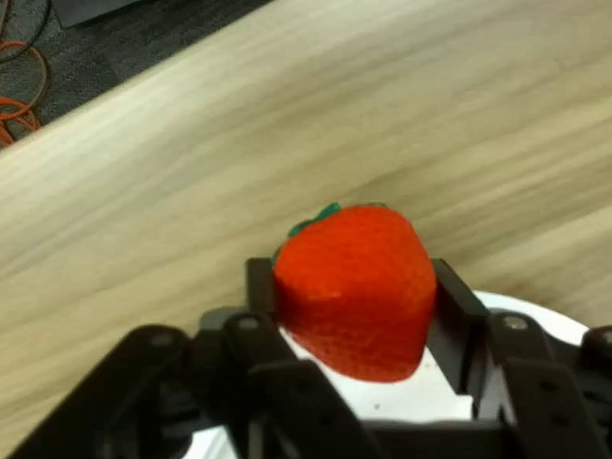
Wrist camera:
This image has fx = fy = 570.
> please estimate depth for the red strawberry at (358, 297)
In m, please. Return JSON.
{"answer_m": 0.146}
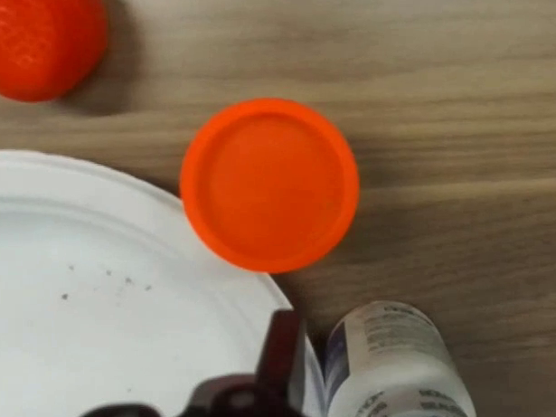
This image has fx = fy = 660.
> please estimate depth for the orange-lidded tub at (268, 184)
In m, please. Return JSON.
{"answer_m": 0.194}
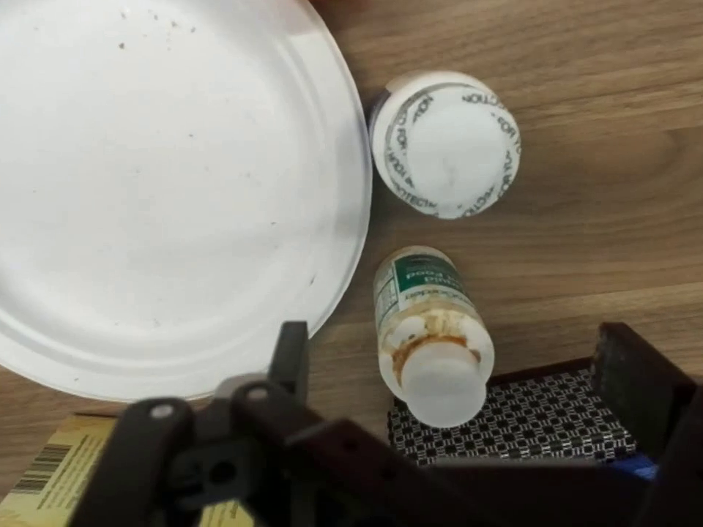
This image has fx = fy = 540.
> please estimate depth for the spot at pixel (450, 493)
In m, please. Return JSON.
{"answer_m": 0.077}
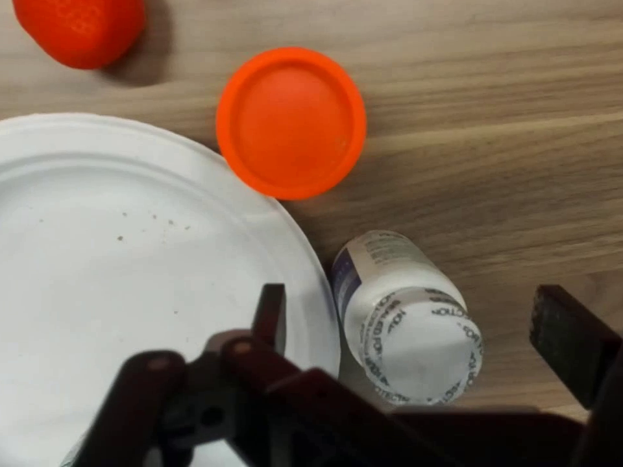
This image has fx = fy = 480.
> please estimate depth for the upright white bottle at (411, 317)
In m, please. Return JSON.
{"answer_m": 0.150}
